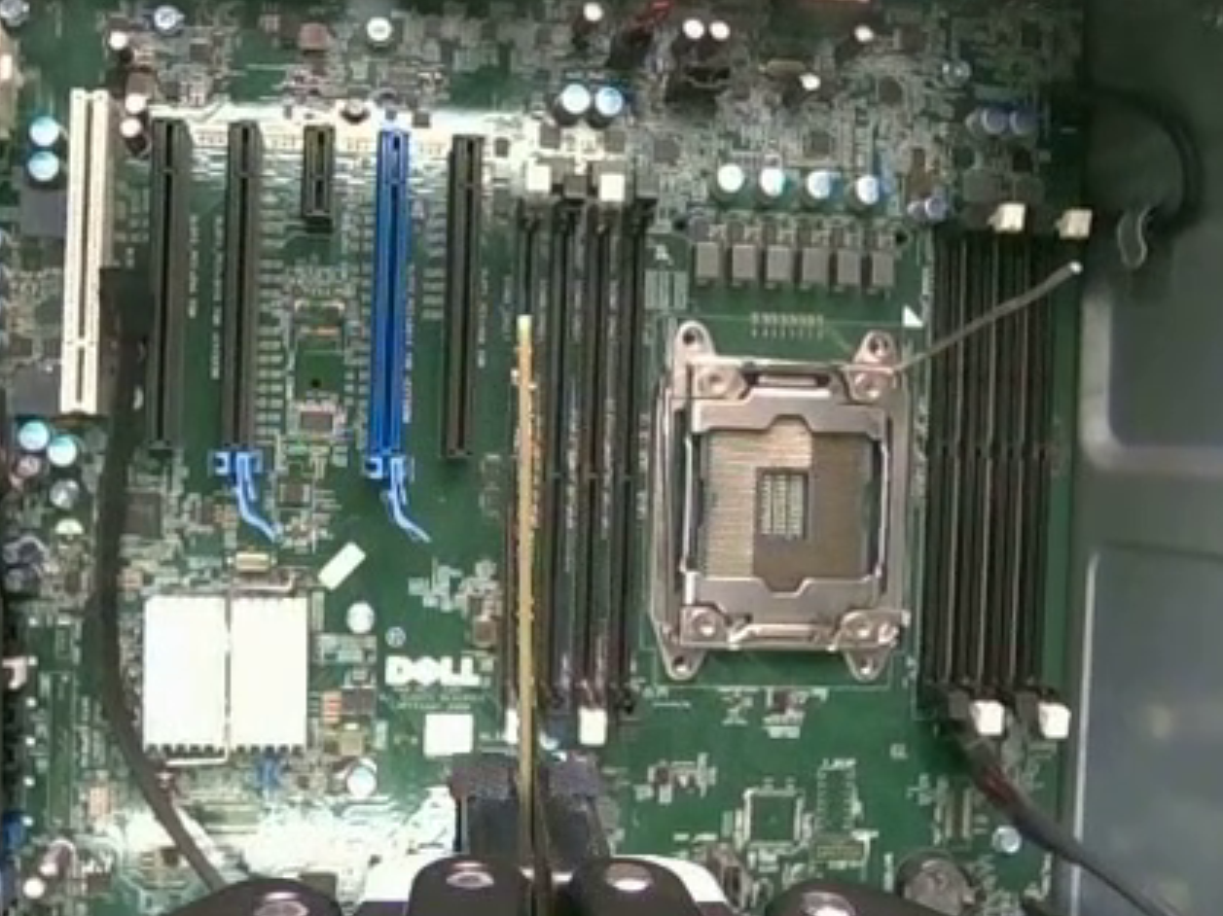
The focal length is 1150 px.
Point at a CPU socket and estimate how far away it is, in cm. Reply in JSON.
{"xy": [777, 456], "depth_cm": 33.3}
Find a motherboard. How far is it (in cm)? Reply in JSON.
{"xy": [719, 208], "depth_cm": 33.2}
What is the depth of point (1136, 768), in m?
0.316
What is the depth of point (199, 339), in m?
0.319
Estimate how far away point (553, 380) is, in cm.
32.7
